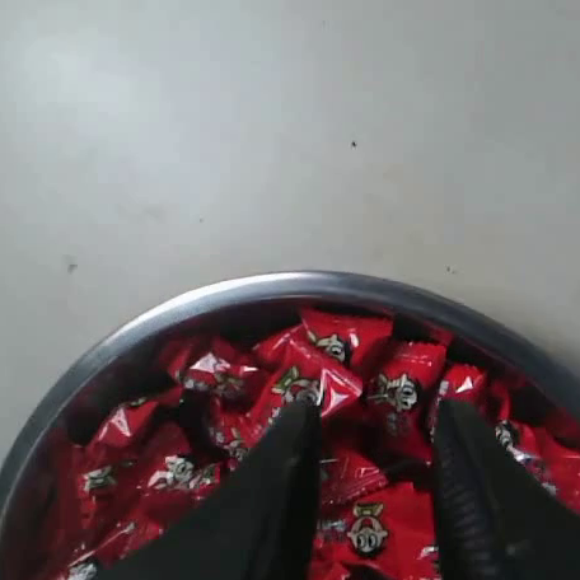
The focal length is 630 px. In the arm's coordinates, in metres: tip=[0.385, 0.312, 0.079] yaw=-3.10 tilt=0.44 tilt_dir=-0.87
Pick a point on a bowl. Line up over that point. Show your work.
Bowl: pixel (248, 308)
Going straight down, the gripper lands at: (443, 378)
Error right in the image ≈ -0.060 m
Error up in the image ≈ 0.021 m
Image right, in the arm's axes = (cos(yaw), sin(yaw)) = (cos(-3.10), sin(-3.10)) = (-0.999, -0.042)
Image up, in the arm's axes = (-sin(yaw), cos(yaw)) = (0.042, -0.999)
Move = error right * image right + error up * image up = -0.060 * (-0.999, -0.042) + 0.021 * (0.042, -0.999) = (0.061, -0.018) m
Goal = tip + move = (0.385, 0.312) + (0.061, -0.018) = (0.446, 0.294) m
Distance to move = sqrt(0.061^2 + (-0.018)^2) = 0.064 m
Already lined up (within 0.02 m)? 0.064 >= 0.02, so no
